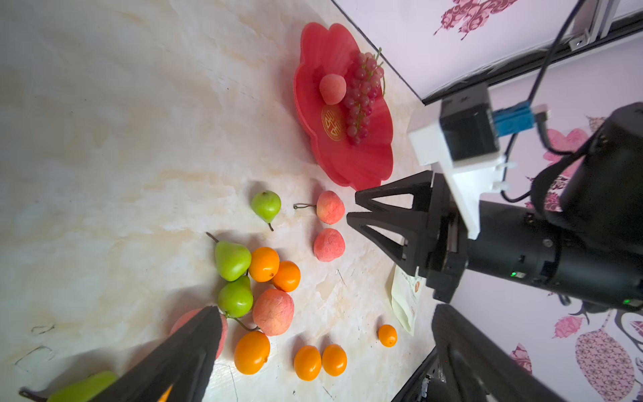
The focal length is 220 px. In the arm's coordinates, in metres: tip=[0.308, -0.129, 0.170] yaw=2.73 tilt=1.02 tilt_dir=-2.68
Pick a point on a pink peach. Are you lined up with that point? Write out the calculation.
Pink peach: at (273, 310)
Going straight down, the gripper lands at: (193, 285)
Gap right in the picture ≈ 0.065 m
Gap up in the picture ≈ -0.025 m
Picture right, in the arm's axes = (cos(yaw), sin(yaw)) = (cos(2.73), sin(2.73)) = (-0.916, 0.400)
Picture up, in the arm's axes = (-sin(yaw), cos(yaw)) = (-0.400, -0.916)
Move = gap right × picture right + gap up × picture up = 0.065 × (-0.916, 0.400) + (-0.025) × (-0.400, -0.916) = (-0.050, 0.049) m
Goal = tip + move = (0.308, -0.129) + (-0.050, 0.049) = (0.258, -0.080) m
Distance to move = √((-0.050)² + 0.049²) = 0.070 m
Lined up (within 0.02 m)? 0.070 ≥ 0.02, so no
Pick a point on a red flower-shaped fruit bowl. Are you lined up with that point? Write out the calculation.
Red flower-shaped fruit bowl: at (358, 165)
Going straight down, the gripper lands at: (193, 285)
Gap right in the picture ≈ 0.243 m
Gap up in the picture ≈ 0.167 m
Picture right, in the arm's axes = (cos(yaw), sin(yaw)) = (cos(2.73), sin(2.73)) = (-0.916, 0.400)
Picture up, in the arm's axes = (-sin(yaw), cos(yaw)) = (-0.400, -0.916)
Move = gap right × picture right + gap up × picture up = 0.243 × (-0.916, 0.400) + 0.167 × (-0.400, -0.916) = (-0.289, -0.056) m
Goal = tip + move = (0.308, -0.129) + (-0.289, -0.056) = (0.019, -0.185) m
Distance to move = √((-0.289)² + (-0.056)²) = 0.294 m
Lined up (within 0.02 m)? 0.294 ≥ 0.02, so no
